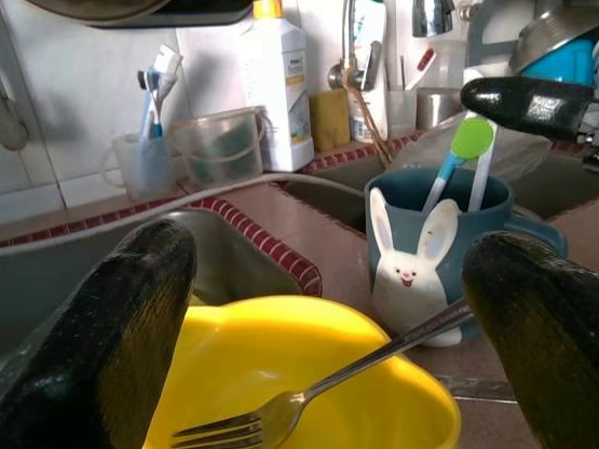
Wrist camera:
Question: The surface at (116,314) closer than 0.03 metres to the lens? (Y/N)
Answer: N.

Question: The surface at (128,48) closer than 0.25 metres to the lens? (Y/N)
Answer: N.

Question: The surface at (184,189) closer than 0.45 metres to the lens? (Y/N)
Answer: N.

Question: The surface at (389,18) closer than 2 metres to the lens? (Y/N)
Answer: Y.

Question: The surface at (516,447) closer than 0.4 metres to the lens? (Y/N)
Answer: Y.

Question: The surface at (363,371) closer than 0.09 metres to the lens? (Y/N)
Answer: N.

